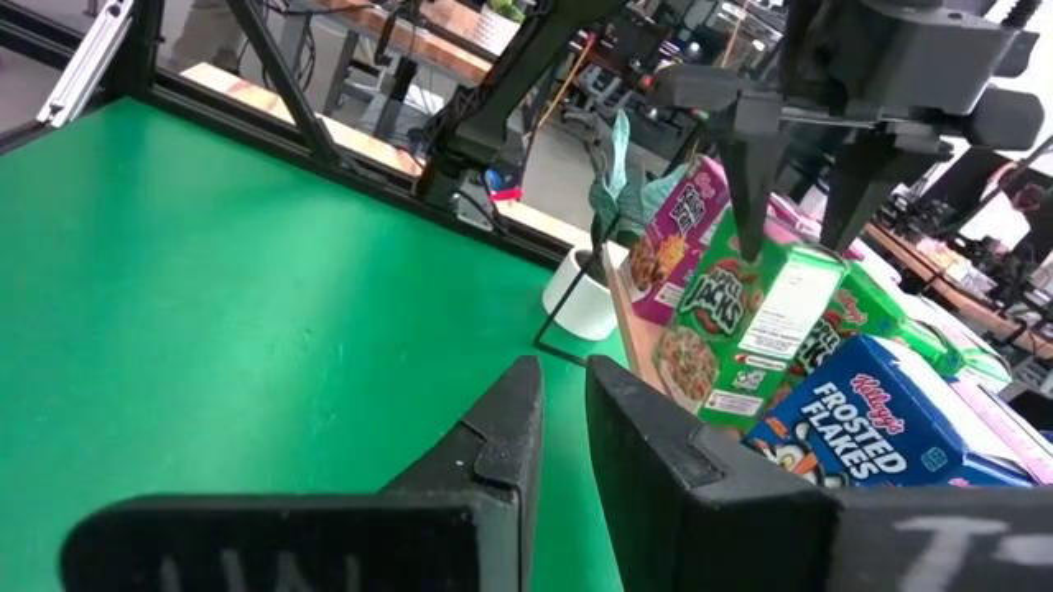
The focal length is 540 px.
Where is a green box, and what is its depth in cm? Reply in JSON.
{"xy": [751, 306], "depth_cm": 30.3}
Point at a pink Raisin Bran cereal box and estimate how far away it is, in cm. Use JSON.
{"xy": [667, 252], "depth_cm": 42.5}
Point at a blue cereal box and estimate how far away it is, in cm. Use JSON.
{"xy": [872, 428], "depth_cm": 21.3}
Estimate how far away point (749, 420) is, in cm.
32.7
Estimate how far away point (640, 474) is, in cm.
7.3
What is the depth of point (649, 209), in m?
0.609
